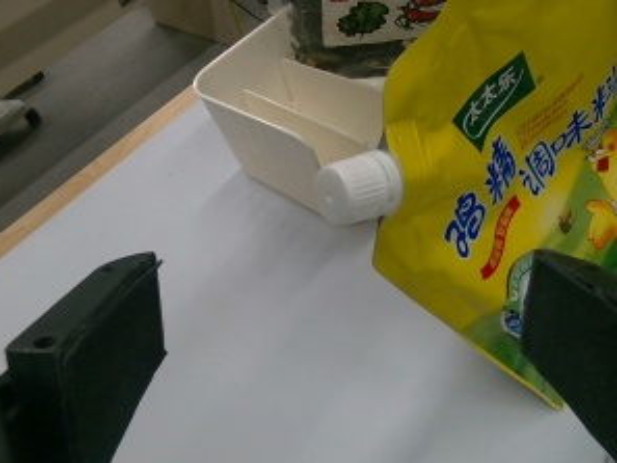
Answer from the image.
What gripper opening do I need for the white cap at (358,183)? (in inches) 1.0 inches
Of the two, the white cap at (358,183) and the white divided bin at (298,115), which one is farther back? The white divided bin
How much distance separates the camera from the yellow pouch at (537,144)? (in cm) 18.3 centimeters
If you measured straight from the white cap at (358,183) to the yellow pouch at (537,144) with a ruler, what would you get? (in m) 0.098 meters
